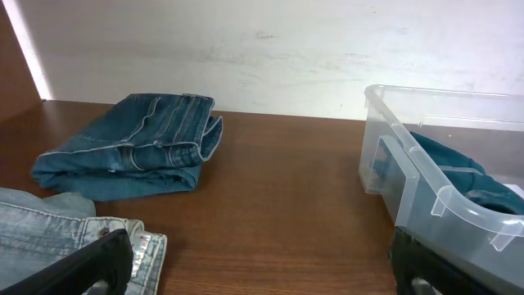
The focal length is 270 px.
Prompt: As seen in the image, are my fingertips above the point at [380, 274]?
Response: yep

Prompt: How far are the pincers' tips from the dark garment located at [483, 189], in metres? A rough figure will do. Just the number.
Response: 0.33

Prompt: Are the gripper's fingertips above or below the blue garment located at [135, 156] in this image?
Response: below

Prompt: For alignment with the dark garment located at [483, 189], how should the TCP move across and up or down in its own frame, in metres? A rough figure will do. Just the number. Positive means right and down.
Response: (0.26, 0.11)

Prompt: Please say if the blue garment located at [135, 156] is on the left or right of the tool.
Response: left

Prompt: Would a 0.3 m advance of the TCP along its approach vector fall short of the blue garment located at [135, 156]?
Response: nope

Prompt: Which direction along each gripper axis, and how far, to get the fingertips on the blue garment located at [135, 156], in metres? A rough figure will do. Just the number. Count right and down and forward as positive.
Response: (-0.17, 0.09, 0.24)

